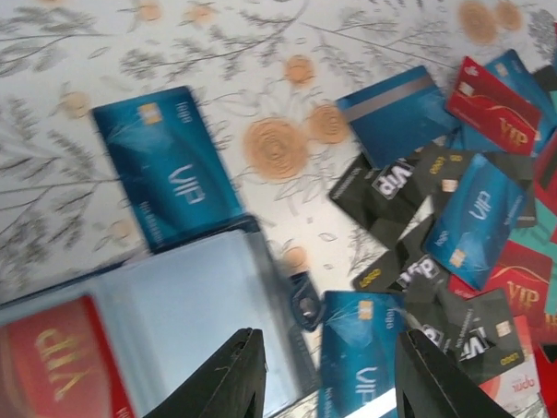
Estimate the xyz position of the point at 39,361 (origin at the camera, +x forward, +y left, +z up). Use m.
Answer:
(0.180, 0.100, -0.064)

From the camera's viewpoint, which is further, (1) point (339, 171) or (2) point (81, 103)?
(1) point (339, 171)

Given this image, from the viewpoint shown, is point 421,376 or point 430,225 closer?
point 421,376

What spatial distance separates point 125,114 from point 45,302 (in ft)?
0.324

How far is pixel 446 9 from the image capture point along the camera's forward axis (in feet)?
0.991

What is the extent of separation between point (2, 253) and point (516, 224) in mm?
310

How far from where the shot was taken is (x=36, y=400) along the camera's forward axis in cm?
17.7

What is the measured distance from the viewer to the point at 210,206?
0.224 meters

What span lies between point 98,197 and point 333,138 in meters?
0.137

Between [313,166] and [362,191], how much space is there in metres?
0.036

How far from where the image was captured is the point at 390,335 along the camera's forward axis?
238 millimetres

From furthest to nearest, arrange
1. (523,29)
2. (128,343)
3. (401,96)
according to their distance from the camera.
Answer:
(523,29), (401,96), (128,343)

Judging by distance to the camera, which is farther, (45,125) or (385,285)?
(385,285)

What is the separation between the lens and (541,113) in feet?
1.008

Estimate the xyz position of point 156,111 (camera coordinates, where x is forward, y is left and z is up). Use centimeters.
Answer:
(22.4, 6.5, 5.3)

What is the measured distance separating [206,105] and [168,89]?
0.85 inches

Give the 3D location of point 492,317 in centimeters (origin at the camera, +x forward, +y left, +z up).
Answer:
(26.0, -14.8, -7.5)

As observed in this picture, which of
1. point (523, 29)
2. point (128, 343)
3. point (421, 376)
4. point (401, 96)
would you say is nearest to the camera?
point (421, 376)

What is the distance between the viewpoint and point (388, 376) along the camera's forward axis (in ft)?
0.765

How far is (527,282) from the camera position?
27.2 cm

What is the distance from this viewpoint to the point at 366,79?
0.268 metres

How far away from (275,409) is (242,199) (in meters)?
0.111

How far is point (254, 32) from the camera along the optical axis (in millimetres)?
250
